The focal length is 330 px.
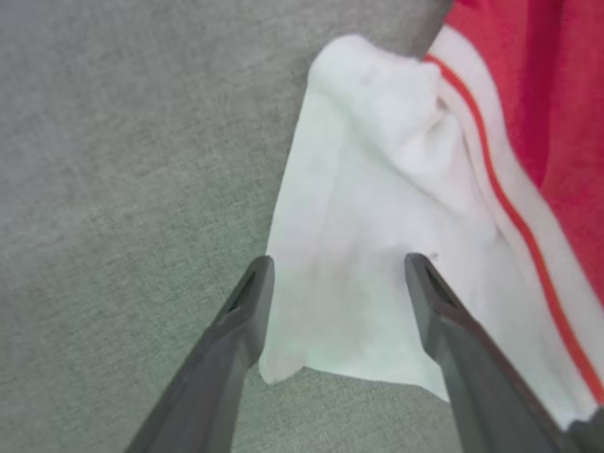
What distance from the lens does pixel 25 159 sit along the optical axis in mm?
120

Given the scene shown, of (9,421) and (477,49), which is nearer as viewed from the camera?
(477,49)

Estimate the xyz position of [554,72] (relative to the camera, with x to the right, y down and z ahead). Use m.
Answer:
(0.090, -0.055, 0.104)

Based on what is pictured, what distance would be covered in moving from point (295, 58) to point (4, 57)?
0.325ft

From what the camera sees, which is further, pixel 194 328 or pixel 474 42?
pixel 194 328

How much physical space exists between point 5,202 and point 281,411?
0.131 metres

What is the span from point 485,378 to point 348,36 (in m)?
0.106

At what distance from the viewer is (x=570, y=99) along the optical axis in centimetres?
10.2

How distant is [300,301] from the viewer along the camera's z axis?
0.125 metres

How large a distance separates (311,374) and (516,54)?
0.147 meters

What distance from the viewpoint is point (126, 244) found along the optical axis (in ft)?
0.407

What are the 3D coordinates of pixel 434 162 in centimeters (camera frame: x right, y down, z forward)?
(4.5, -2.2, 10.6)

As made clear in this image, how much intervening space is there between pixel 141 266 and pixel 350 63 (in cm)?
10.2

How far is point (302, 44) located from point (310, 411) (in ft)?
0.491

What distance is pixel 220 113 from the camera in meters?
0.119

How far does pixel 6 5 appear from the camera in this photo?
4.45 inches

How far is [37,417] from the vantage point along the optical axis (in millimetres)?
135

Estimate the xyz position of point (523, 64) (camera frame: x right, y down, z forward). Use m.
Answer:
(0.079, -0.058, 0.105)

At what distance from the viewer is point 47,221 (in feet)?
0.403

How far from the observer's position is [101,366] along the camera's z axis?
13.1 centimetres

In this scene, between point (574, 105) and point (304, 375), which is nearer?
point (574, 105)
